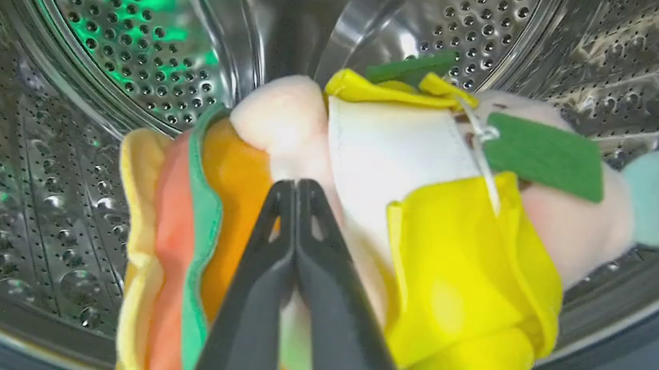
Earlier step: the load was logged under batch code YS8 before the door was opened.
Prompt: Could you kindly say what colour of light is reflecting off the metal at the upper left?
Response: Green light.

Prompt: closer to camera: point [535, 11] or point [446, 337]?
Response: point [446, 337]

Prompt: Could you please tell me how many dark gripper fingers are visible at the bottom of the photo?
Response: There are two dark gripper fingers visible.

Prompt: What's nearer the camera in this picture, point [563, 227] or point [301, 37]?
Response: point [563, 227]

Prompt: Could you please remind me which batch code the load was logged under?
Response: Batch code YS8.

Prompt: Is the distance from the camera to the plush toy located at [435, 210] smaller than the distance from the camera to point [337, 282]? (yes/no)
Response: no

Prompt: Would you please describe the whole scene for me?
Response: Soft, colourful fabric items lie together inside a shiny metal drum with many small holes, like that of a washing machine. They include layered yellow, orange and green pieces on the left, pale pink plush parts, and white and bright yellow fabric on the right. A dark gripper reaches in from the bottom of the view.

Prompt: Now find how far the plush toy located at [435, 210] is from point [563, 227]. (in millimetres)
Response: 32 millimetres

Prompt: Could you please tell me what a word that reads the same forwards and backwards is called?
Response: A word that reads the same in both directions is called a palindrome.

